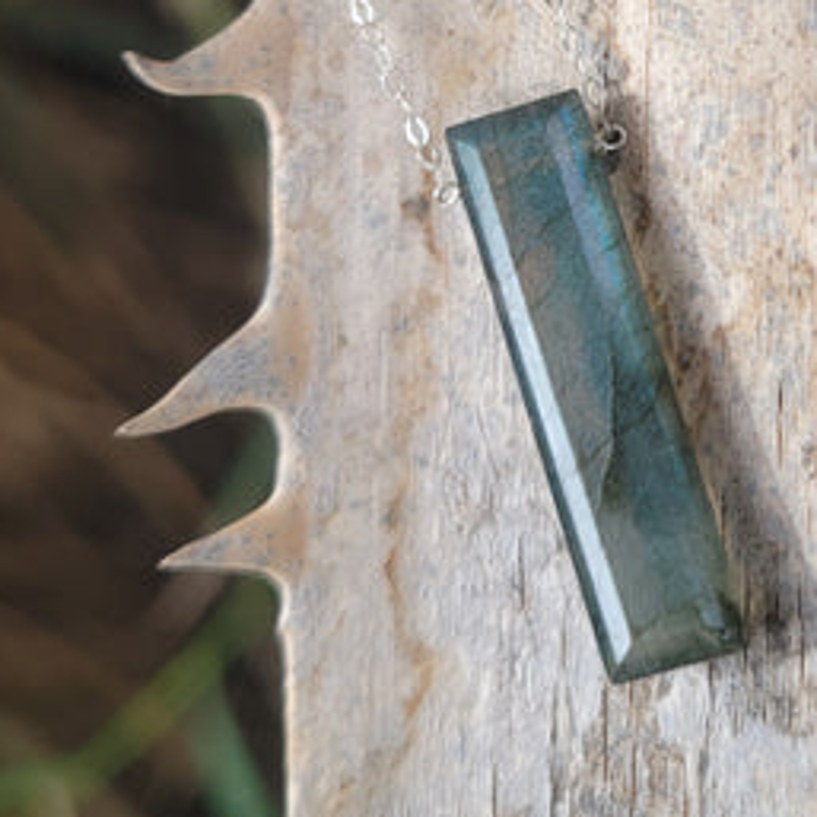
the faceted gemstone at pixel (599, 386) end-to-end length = 0.027 meters
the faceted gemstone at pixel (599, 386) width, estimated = 0.006 meters
